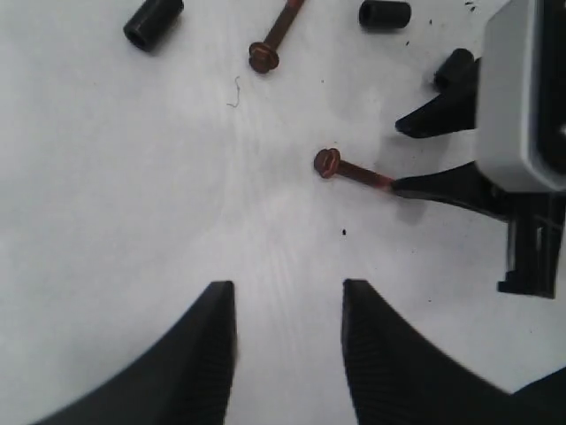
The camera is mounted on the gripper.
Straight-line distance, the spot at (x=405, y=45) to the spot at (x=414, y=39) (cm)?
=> 1.1 cm.
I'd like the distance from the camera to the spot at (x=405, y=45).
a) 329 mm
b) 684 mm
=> a
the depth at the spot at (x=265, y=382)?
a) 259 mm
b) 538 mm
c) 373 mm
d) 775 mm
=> a
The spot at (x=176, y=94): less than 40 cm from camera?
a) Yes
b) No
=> a
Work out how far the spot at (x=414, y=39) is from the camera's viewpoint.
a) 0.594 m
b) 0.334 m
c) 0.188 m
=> b
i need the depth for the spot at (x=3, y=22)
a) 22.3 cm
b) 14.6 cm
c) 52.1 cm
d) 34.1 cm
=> a
